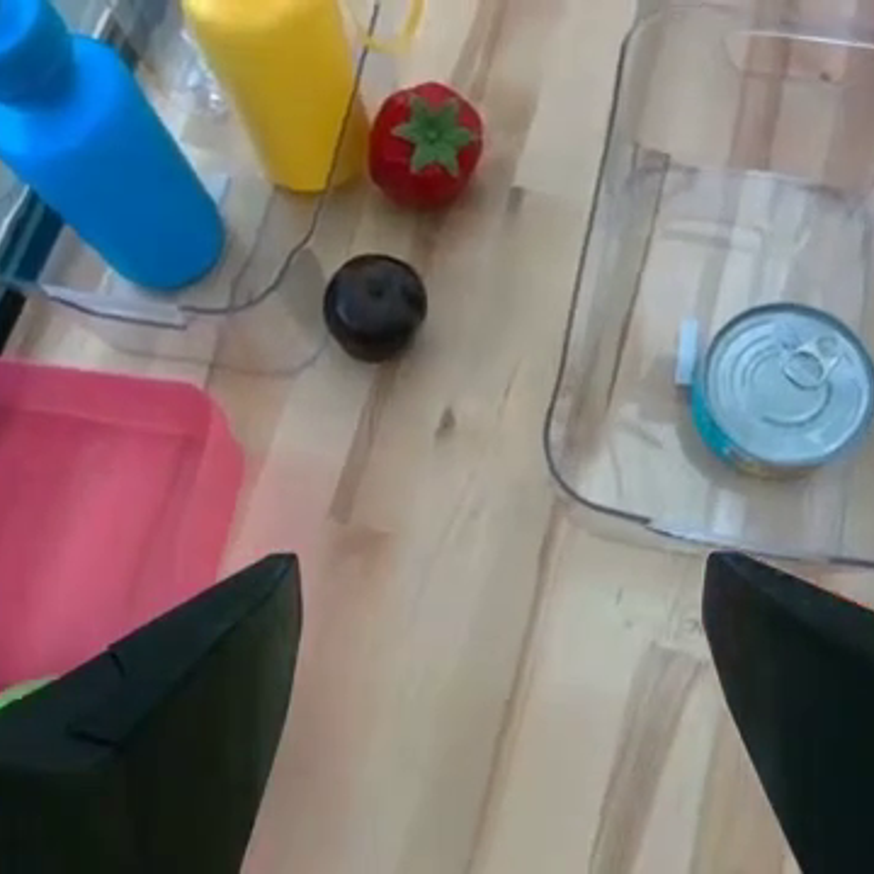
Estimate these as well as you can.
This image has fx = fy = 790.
How wide is the small red fruit at (426, 129) where the fingers would close on it (inches)? Reply in plain English.
I'd estimate 2.4 inches.
Find the true width of the tin can at (782, 392). I need it in inches. Reply in plain English.
Looks like 3.3 inches.
